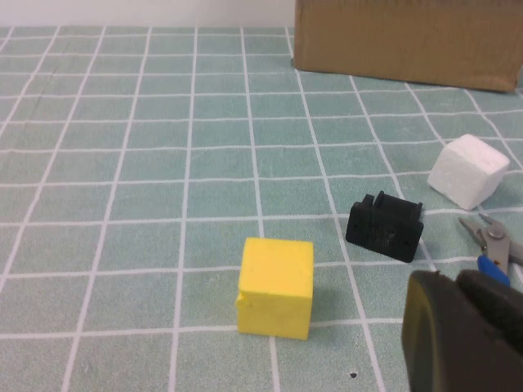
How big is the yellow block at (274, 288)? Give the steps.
Actual span ≈ 4.7 cm
Endpoints: (270, 334), (280, 240)
Apparent span = √((280 − 270)² + (334 − 240)²) = 95 px
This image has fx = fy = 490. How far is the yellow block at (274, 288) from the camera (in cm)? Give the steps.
Distance from the camera = focal length × actual span ÷ apparent span = 490 × 4.7 ÷ 95 = 24.2 cm
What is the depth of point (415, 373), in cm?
10.7
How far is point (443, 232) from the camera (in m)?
0.309
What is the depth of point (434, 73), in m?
0.443
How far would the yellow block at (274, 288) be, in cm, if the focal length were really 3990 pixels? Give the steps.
Distance from the camera = focal length × actual span ÷ apparent span = 3990 × 4.7 ÷ 95 = 197.4 cm
